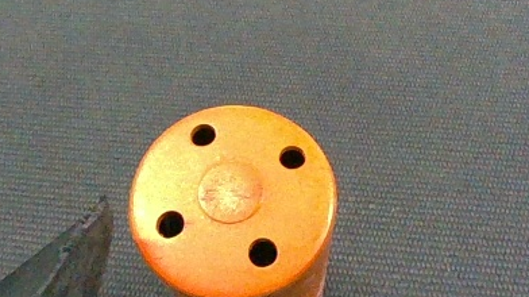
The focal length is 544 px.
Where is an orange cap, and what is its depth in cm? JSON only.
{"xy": [232, 204], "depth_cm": 11.4}
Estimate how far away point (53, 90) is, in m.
0.236
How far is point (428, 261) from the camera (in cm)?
18.6
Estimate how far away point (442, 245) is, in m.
0.189
